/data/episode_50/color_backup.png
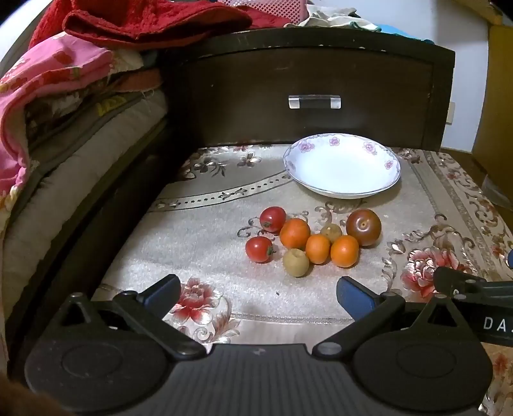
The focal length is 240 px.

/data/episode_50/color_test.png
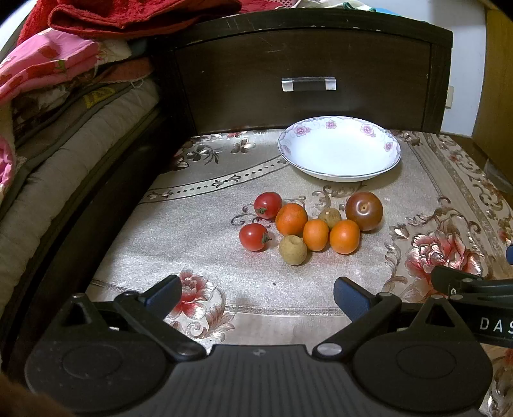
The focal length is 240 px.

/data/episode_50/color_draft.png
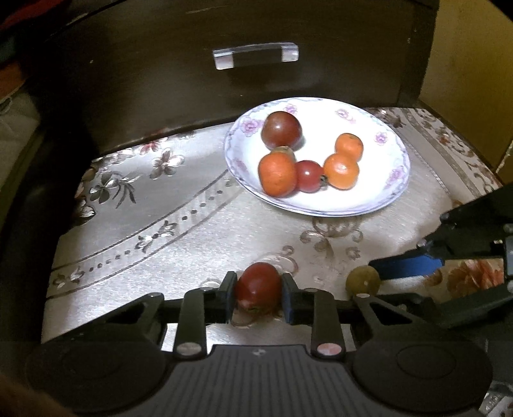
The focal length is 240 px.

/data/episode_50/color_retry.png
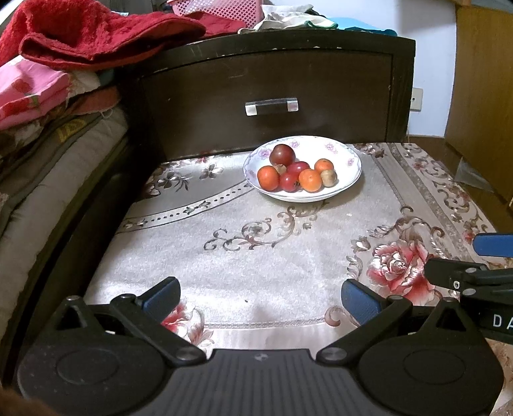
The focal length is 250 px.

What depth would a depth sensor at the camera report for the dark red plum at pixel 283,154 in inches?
15.1
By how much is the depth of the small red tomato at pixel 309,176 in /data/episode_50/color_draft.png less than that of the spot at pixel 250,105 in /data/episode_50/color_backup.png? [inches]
8.1
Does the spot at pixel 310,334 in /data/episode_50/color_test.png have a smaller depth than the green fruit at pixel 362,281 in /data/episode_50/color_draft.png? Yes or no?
no
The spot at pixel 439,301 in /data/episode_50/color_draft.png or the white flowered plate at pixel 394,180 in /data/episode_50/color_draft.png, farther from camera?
white flowered plate at pixel 394,180 in /data/episode_50/color_draft.png
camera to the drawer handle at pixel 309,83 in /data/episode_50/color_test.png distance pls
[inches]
13.1
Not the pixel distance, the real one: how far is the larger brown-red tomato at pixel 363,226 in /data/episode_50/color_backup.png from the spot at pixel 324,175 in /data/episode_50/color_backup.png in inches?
5.5
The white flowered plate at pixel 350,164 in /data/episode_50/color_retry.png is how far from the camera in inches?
14.4
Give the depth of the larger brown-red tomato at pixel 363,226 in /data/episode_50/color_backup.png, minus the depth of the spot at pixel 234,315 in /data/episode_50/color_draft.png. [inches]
3.2
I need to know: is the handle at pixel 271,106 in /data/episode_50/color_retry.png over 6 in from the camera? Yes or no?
yes
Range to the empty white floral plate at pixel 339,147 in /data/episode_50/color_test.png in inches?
13.7
